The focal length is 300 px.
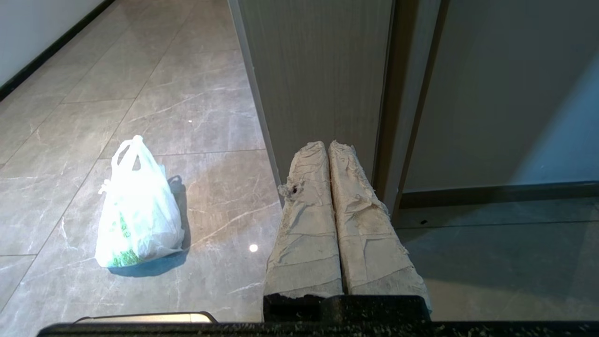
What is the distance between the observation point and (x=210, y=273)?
851 millimetres

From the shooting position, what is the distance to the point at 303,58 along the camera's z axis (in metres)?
0.401

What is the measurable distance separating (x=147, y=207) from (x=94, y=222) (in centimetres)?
34.4

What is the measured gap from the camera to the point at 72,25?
204.0 cm

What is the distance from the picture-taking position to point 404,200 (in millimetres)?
885

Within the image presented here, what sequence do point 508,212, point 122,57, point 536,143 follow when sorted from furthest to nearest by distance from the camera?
point 122,57
point 508,212
point 536,143

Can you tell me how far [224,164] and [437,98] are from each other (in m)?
0.762

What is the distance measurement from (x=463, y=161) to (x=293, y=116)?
54.8 centimetres

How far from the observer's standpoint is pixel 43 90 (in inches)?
62.79

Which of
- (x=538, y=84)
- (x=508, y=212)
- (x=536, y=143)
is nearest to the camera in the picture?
(x=538, y=84)

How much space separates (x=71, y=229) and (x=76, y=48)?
1481 millimetres

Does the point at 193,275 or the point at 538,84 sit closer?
the point at 538,84

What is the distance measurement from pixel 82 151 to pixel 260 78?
46.27 inches

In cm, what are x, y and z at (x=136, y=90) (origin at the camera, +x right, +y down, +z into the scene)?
(-81.5, -39.1, 150.7)

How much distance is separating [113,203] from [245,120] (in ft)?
2.026

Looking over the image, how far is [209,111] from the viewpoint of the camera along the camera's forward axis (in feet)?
4.402

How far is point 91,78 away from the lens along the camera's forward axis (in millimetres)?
1629

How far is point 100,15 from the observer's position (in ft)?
7.411

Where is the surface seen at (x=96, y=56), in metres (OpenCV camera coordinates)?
(-1.216, -0.666, 1.797)

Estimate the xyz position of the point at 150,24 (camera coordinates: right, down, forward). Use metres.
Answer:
(-1.014, -0.985, 2.054)

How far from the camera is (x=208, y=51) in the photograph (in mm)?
1710

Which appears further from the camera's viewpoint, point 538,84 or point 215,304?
point 215,304

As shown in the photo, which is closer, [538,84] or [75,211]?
[538,84]
